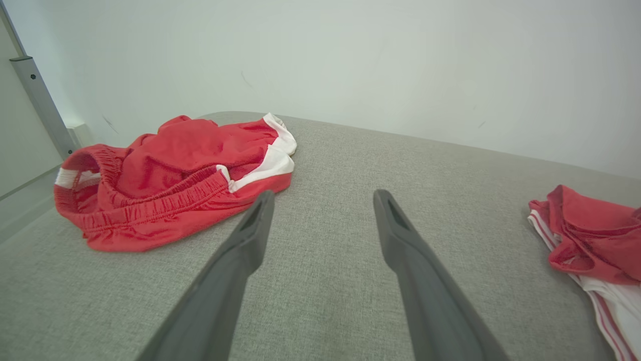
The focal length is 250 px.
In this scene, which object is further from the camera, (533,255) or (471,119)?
(471,119)

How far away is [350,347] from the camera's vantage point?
15.9 cm

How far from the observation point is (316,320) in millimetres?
170

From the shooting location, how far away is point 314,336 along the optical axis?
0.533 feet

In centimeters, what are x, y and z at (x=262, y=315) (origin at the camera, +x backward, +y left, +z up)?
(-17.0, 4.1, -8.8)

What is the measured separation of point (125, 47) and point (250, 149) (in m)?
0.642

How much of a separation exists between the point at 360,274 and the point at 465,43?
0.549m

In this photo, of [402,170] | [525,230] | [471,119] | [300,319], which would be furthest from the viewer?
[471,119]

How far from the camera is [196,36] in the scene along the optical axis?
57.0cm

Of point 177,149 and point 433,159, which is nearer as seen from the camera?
point 177,149

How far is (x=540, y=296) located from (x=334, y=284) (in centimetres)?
16.9

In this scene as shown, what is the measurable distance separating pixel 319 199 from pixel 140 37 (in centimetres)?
68.4

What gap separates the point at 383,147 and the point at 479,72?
345mm

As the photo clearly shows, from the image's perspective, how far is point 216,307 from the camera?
0.202ft

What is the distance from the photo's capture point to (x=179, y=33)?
1.873ft

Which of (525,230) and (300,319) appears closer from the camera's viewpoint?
(300,319)

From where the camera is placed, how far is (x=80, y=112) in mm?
733

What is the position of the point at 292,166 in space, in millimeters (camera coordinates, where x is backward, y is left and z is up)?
(-273, 32, 27)

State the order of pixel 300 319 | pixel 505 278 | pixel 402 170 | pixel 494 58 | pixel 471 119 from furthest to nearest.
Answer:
pixel 471 119 > pixel 494 58 > pixel 402 170 > pixel 505 278 > pixel 300 319

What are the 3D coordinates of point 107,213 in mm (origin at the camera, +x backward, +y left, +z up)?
(-201, 182, -19)

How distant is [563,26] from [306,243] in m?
0.658

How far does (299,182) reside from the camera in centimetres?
28.1

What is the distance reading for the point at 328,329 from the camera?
0.545 feet
